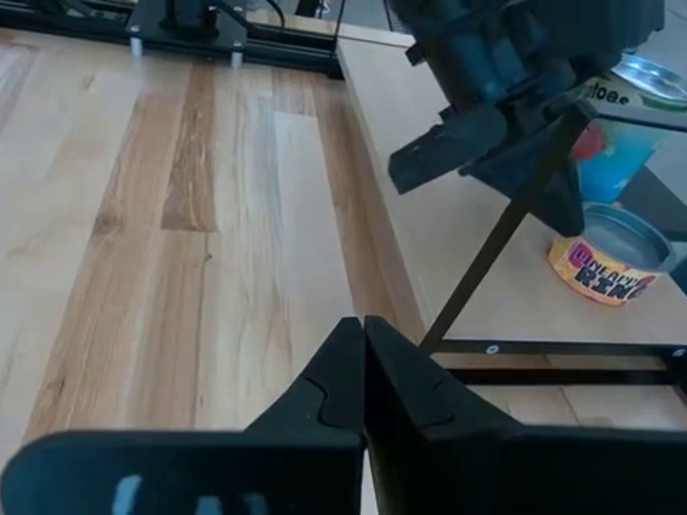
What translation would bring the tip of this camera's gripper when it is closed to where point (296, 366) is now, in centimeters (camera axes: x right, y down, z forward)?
(-3.0, 4.5, 16.0)

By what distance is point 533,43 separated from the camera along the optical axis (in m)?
0.237

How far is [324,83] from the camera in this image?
0.537m

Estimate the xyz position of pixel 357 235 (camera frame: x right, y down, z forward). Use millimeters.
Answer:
(10, -17, 366)

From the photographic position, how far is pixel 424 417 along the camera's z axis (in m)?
0.062

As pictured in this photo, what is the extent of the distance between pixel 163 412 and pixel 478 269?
6.73 inches

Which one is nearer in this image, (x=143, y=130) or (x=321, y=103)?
(x=143, y=130)

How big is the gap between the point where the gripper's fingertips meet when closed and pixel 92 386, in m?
0.185

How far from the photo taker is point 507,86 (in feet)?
0.794

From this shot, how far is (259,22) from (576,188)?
1.450 ft

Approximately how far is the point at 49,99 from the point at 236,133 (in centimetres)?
16.8

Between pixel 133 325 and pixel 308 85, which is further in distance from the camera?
pixel 308 85

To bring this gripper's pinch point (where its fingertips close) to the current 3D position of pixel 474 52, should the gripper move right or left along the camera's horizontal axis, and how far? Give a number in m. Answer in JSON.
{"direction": "right", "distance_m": 0.064}

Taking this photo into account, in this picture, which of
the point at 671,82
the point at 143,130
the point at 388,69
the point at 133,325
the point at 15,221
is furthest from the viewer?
the point at 388,69

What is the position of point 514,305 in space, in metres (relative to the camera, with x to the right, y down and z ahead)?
(0.102, 0.029, 0.284)

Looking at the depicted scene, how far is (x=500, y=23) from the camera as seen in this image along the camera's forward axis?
238 millimetres

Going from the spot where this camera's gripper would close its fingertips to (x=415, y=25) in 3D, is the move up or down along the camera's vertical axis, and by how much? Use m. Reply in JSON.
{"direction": "up", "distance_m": 0.146}

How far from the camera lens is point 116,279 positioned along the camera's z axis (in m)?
0.280

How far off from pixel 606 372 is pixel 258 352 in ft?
0.772

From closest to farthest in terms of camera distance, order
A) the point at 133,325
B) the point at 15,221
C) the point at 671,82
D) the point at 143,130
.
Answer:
the point at 133,325
the point at 15,221
the point at 671,82
the point at 143,130

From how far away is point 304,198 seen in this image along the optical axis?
382 millimetres

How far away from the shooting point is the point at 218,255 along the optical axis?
1.032 feet

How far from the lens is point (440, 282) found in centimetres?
28.2

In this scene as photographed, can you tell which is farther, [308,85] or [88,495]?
[308,85]

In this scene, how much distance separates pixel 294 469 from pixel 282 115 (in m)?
0.467

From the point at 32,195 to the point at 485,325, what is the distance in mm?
313

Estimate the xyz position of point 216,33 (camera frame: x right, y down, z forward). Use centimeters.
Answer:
(-14.3, -25.2, 51.1)
